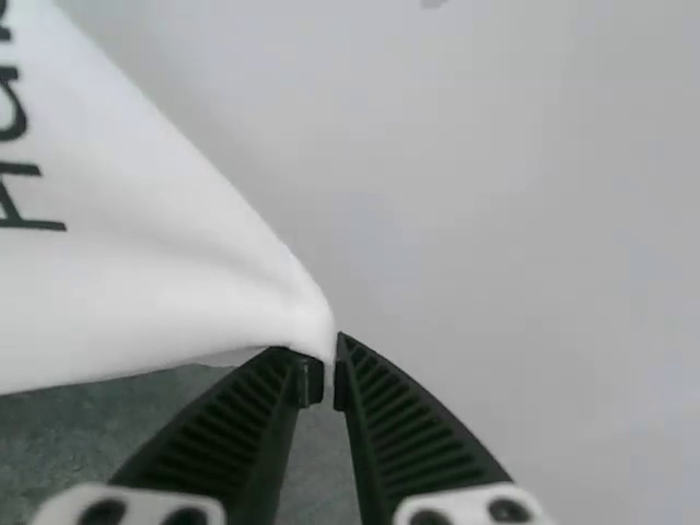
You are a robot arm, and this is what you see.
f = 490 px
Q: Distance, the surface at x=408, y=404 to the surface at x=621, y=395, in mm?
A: Approx. 542 mm
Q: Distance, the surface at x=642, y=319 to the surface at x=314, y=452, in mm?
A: Approx. 358 mm
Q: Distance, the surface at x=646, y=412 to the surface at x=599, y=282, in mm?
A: Approx. 199 mm
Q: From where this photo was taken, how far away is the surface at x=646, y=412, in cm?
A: Approx. 56.2 cm
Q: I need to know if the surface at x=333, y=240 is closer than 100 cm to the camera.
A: Yes
